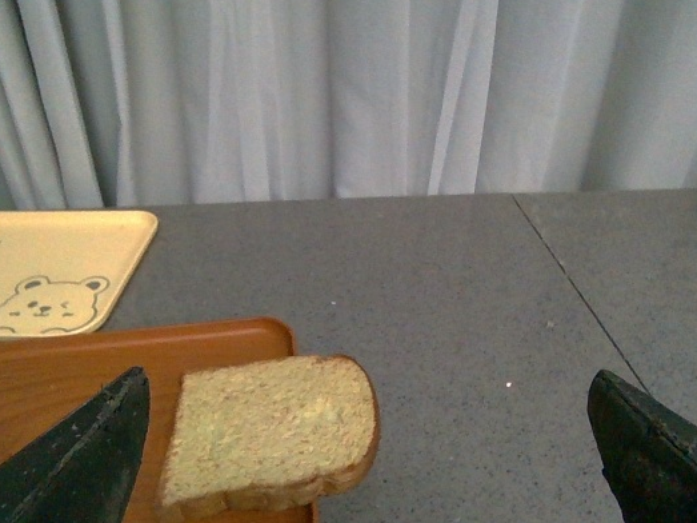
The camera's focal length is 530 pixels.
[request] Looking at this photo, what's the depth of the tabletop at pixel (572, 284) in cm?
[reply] 55.0 centimetres
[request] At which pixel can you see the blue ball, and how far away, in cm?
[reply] I'd need a view that shows the blue ball, and this one doesn't.
